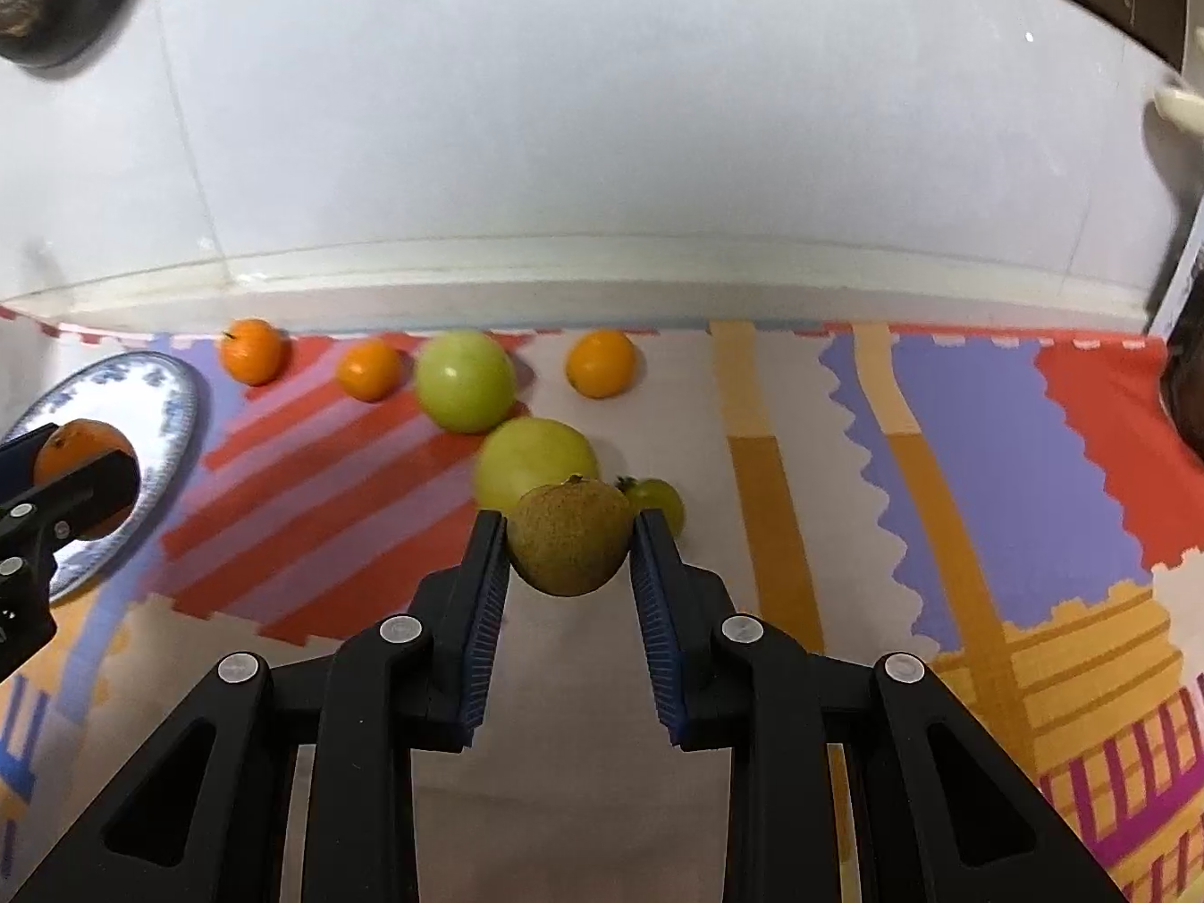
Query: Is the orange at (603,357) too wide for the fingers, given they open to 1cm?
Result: yes
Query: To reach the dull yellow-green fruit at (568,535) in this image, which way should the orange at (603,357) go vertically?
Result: down
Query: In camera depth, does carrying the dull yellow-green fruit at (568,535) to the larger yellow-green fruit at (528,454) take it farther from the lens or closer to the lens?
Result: farther
